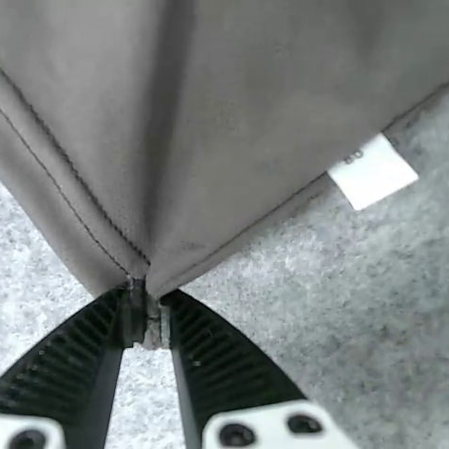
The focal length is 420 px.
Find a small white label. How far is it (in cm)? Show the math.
Pixel: (370, 170)
Endpoints: (356, 151), (387, 196)
Apparent size = √((387 - 356)² + (196 - 151)²) = 55 px
True size ≈ 1.5 cm
Distance from the camera = focal length · true size / apparent size = 420 · 1.5 / 55 = 11.5 cm
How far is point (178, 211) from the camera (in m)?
0.122
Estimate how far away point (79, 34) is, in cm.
11.0
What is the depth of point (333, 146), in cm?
11.2
